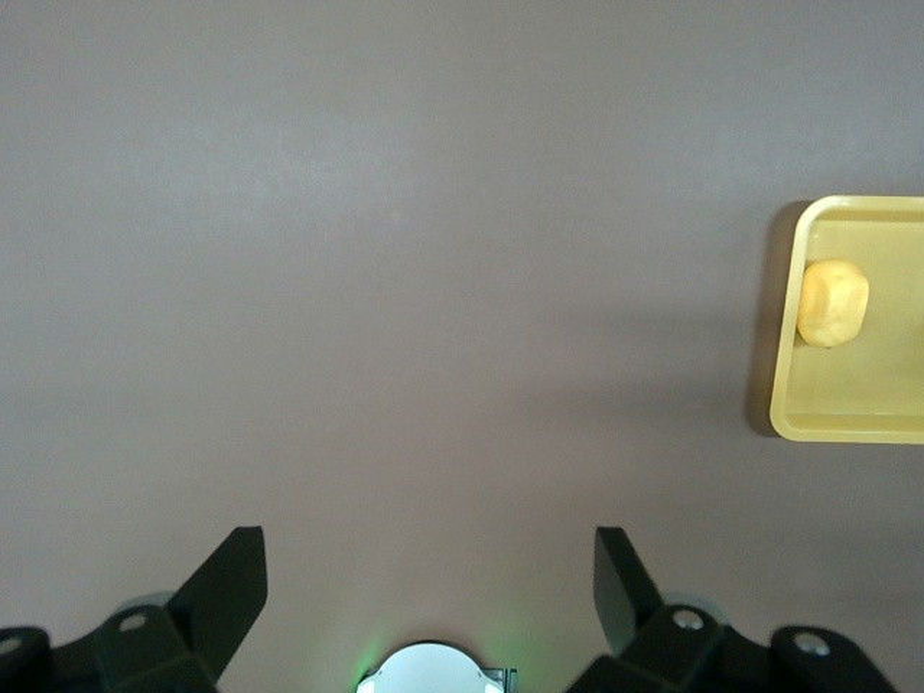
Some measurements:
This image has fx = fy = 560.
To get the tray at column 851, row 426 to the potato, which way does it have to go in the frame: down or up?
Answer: Up.
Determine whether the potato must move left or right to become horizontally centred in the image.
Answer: Left.
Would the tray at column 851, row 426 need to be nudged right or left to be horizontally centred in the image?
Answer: Left.
